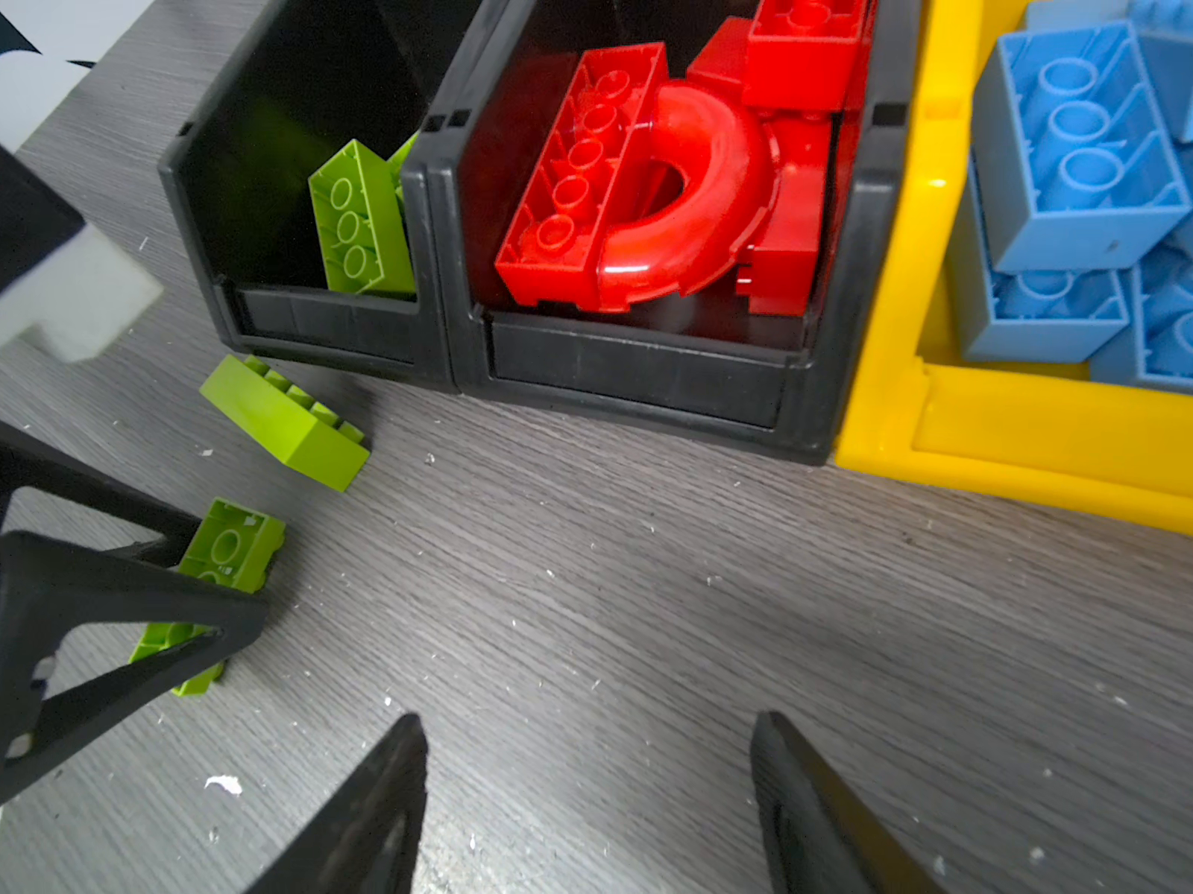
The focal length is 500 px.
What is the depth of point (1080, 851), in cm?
11.8
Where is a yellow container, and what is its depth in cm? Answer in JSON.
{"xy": [999, 433], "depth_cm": 11.7}
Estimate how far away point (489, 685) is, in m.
0.17
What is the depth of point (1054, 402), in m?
0.11
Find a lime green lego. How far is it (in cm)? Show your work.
Position in the image: (278, 414)
Edge pixels: (214, 371), (358, 472)
Size in the image = sqrt((358 - 214)^2 + (472 - 371)^2) = 176 px
True size: about 7.1 cm
Depth = focal length * true size / size in the image = 500 * 7.1 / 176 = 20.2 cm
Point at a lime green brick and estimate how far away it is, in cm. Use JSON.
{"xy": [238, 538], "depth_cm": 19.8}
